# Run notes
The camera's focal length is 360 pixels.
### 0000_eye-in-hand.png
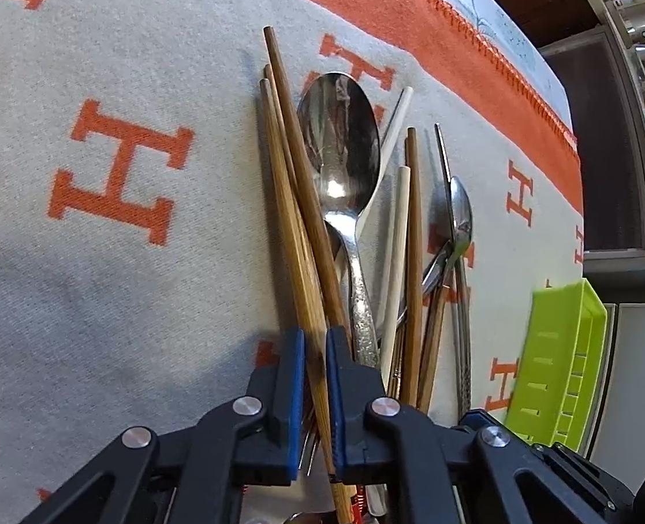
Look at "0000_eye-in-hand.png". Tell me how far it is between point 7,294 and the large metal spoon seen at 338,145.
Approx. 5.3 inches.
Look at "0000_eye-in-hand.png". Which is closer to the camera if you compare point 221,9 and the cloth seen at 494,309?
Point 221,9.
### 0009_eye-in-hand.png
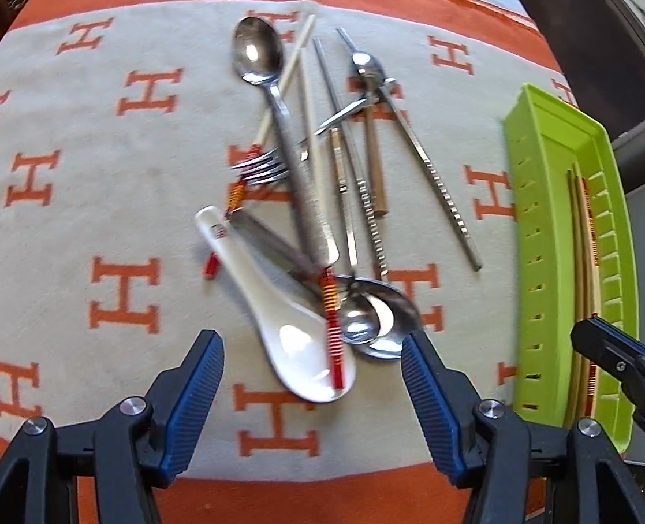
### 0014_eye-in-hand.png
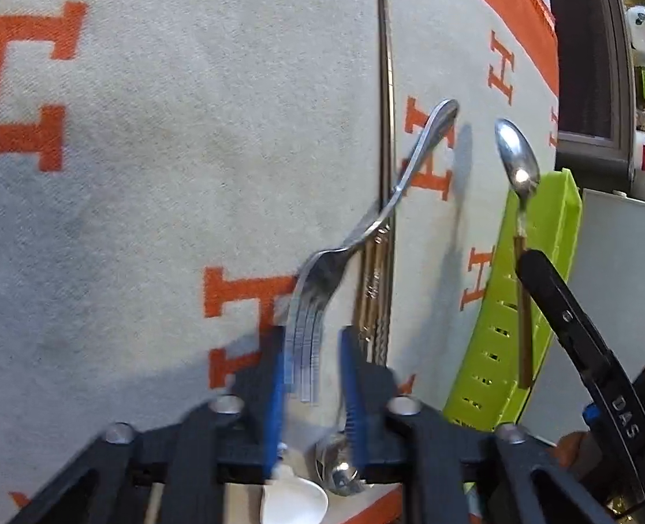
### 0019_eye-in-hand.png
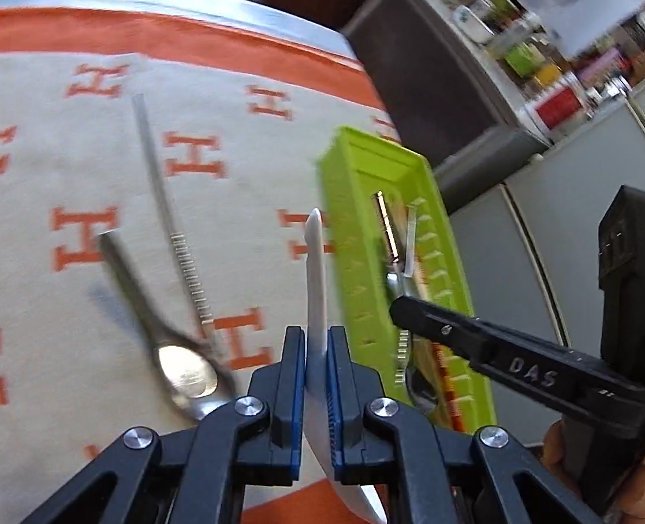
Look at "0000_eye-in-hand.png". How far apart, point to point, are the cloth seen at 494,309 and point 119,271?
Approx. 8.6 inches.
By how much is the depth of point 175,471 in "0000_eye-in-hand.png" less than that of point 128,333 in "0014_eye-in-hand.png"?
1.0 inches.
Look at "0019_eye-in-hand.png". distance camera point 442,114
Approx. 28.0 inches.
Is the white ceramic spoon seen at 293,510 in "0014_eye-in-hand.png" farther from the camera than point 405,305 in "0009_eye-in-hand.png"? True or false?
False.
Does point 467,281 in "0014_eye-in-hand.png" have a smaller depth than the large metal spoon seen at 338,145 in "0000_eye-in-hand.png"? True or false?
False.
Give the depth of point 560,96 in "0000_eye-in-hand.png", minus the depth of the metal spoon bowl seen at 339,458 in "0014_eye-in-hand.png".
7.8 inches.
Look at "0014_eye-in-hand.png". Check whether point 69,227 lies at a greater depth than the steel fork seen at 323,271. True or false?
False.
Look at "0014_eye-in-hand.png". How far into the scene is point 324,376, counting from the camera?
Approx. 5.8 inches.
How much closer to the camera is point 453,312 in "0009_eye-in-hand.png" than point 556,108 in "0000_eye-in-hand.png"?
4.5 inches.
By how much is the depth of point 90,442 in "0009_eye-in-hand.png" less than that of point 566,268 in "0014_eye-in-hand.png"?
8.8 inches.
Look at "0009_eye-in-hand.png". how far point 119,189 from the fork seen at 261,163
Approx. 3.7 inches.
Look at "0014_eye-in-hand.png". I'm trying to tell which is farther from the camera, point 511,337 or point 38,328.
Point 511,337.
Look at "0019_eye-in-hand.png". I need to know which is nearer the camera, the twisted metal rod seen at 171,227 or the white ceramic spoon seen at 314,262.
The white ceramic spoon.
